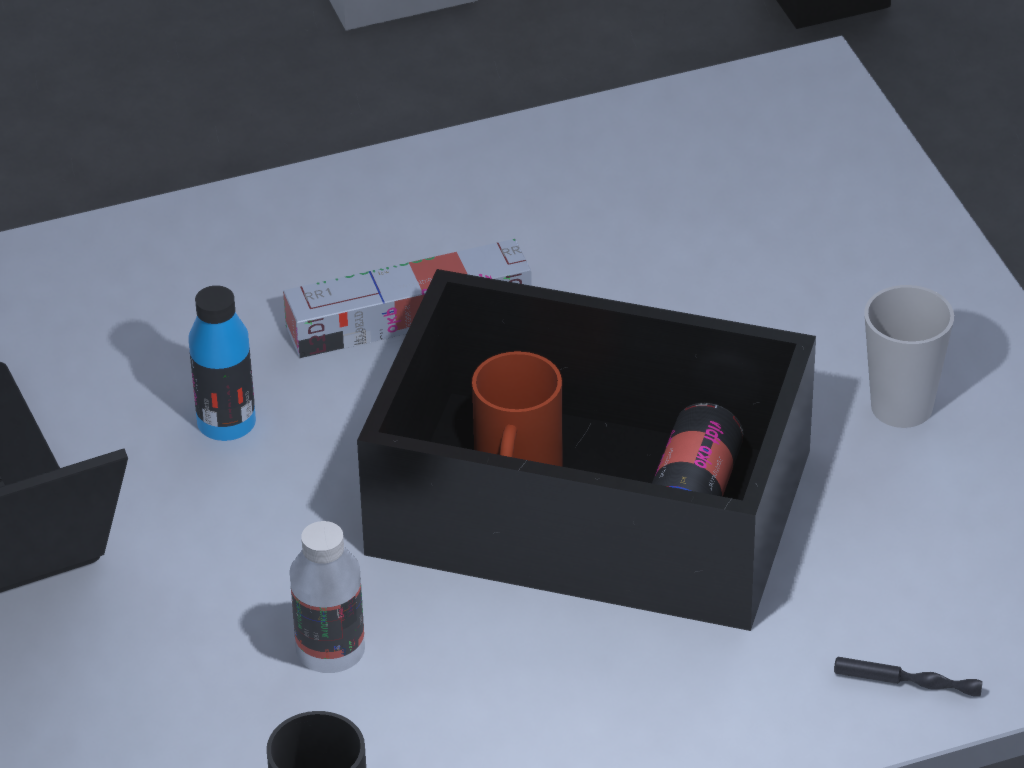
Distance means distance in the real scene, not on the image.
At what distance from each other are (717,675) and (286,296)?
506 millimetres

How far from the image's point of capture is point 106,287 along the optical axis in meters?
2.916

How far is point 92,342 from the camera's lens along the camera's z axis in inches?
112.82

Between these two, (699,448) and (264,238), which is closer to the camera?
(699,448)

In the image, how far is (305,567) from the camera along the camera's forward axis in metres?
2.538

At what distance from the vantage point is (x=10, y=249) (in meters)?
2.953

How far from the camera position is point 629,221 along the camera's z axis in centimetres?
296.7

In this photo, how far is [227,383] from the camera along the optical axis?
2.737 m

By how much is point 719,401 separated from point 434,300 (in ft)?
0.766

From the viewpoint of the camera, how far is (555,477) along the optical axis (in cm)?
256.8

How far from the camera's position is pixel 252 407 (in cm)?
277.6

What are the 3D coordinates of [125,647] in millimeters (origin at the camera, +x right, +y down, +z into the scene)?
(-285, 194, 2615)

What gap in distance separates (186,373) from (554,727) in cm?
48.2

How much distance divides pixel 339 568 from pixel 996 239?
66.46 inches

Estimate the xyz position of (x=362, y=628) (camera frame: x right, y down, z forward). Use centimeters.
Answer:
(-10.9, 17.9, 258.9)

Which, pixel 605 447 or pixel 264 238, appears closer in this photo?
pixel 605 447

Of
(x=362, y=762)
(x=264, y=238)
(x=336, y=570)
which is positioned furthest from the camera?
(x=264, y=238)
